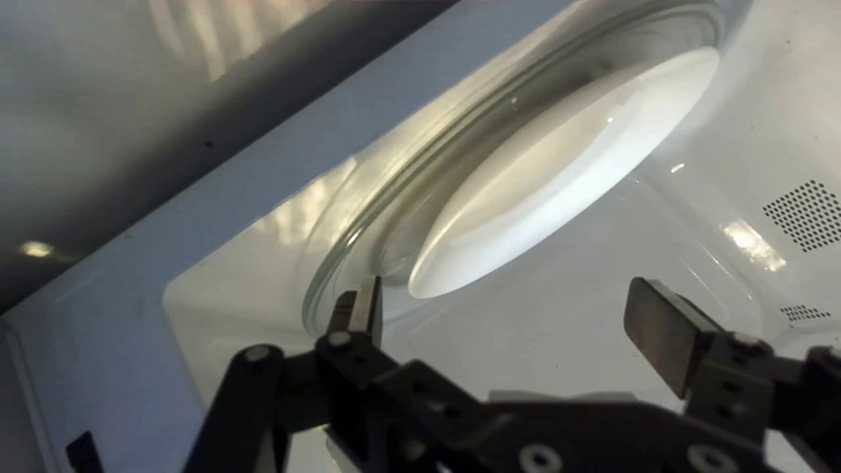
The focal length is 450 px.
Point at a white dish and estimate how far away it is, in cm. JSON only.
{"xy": [579, 146], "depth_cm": 26.1}
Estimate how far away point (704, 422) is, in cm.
8.0
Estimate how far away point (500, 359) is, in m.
0.385
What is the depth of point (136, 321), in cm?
14.9
